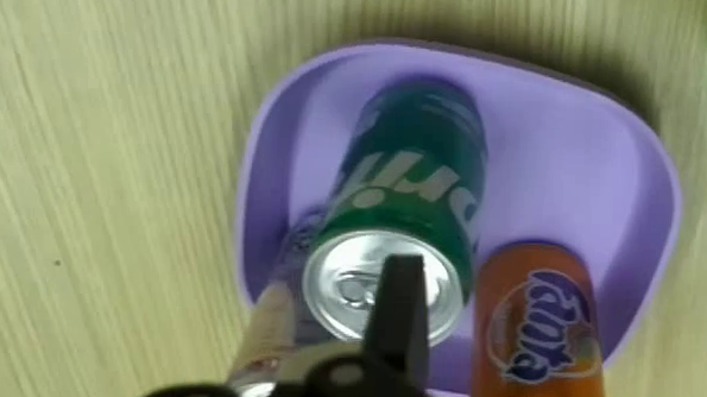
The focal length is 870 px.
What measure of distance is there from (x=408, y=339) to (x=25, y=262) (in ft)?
1.26

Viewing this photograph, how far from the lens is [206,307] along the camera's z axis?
0.47 meters

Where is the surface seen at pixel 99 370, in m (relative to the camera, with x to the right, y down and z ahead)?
(-0.138, 0.095, 0.513)

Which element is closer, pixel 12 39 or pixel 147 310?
pixel 12 39

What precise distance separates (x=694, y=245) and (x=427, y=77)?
148 millimetres

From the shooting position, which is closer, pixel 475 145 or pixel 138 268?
pixel 475 145

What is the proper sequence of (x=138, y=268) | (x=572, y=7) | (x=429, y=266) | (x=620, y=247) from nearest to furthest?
(x=429, y=266) < (x=572, y=7) < (x=620, y=247) < (x=138, y=268)

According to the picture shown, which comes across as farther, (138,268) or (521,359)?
(138,268)

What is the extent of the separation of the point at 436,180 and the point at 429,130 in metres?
0.03

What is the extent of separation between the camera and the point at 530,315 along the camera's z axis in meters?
0.36

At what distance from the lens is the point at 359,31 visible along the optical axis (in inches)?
14.23

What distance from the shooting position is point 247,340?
1.159ft

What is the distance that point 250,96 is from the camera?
39.1 centimetres

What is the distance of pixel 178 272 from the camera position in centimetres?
46.0

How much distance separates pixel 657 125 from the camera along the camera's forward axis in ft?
1.17

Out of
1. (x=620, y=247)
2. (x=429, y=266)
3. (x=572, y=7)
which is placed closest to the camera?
(x=429, y=266)

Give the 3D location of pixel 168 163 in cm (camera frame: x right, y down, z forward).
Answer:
(-8.3, -1.6, 42.0)

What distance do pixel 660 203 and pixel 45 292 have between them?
0.32m

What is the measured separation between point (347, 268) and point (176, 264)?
0.614 ft

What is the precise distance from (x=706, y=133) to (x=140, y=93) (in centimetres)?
24.6

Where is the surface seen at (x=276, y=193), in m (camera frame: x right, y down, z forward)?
(-0.033, -0.002, 0.404)

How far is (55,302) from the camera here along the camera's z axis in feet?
1.60

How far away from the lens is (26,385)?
0.53 m
